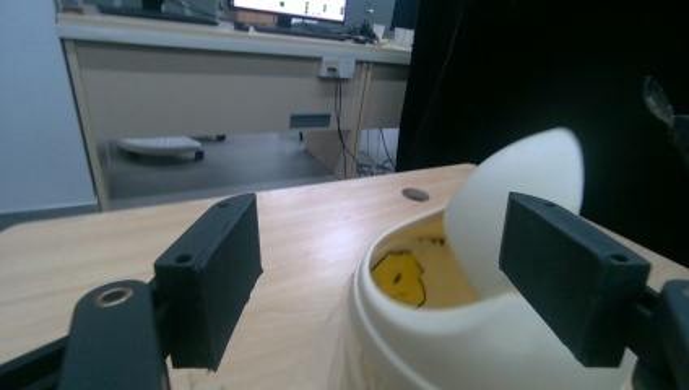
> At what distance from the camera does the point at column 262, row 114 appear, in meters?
1.56
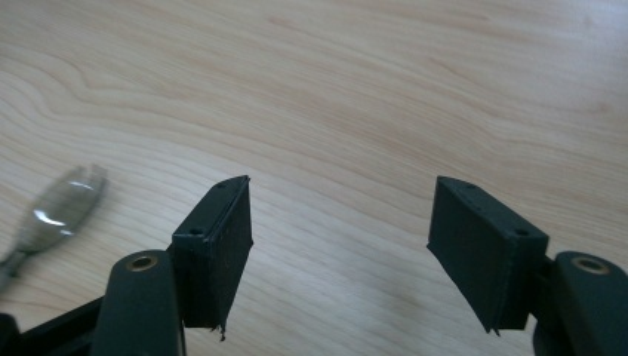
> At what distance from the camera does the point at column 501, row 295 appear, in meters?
0.07
